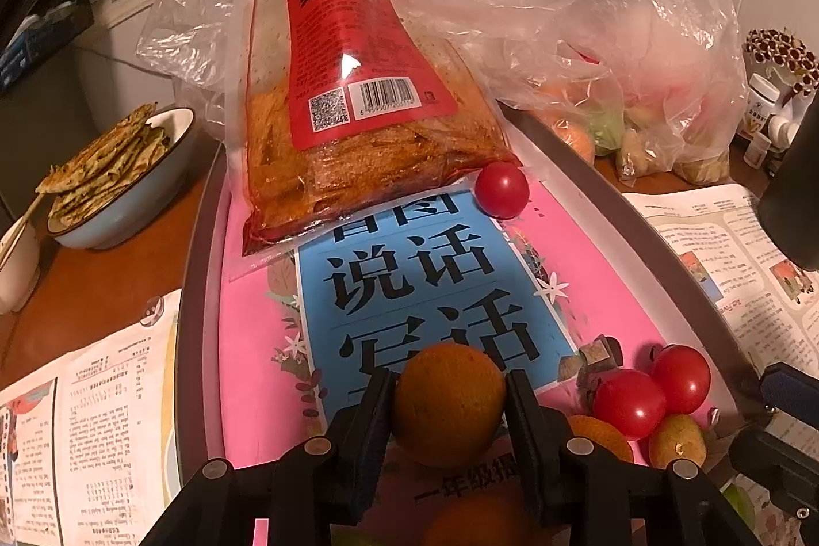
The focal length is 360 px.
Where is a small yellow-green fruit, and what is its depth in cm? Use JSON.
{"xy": [677, 441], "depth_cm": 10.4}
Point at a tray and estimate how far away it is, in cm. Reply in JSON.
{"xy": [193, 297], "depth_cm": 13.6}
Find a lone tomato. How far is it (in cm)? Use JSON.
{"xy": [502, 190], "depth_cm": 18.9}
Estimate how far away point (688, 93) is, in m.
0.195
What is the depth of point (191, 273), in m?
0.141
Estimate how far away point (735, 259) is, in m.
0.213
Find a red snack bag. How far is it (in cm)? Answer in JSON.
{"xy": [357, 84], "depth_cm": 16.1}
